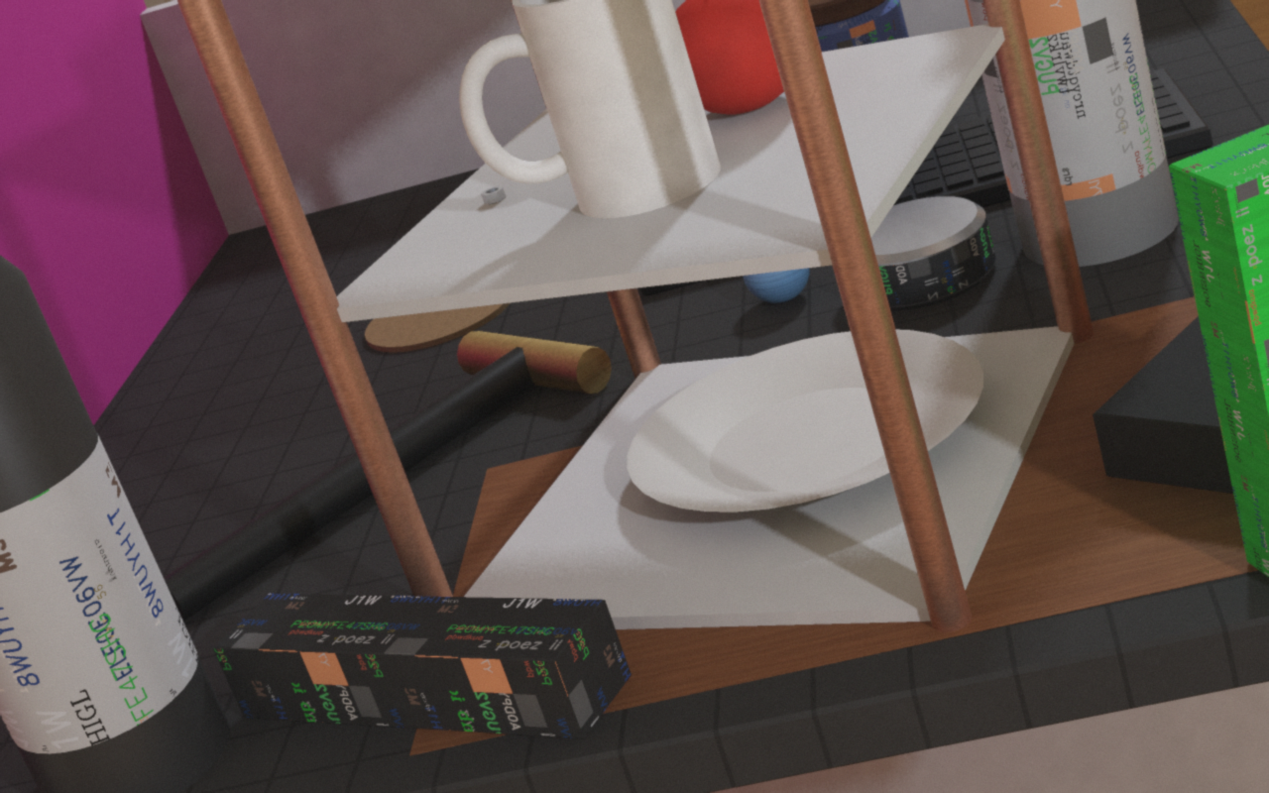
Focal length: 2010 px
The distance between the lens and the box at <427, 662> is eighty-five centimetres.
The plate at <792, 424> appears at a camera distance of one hundred one centimetres.
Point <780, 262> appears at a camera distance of seventy-eight centimetres.
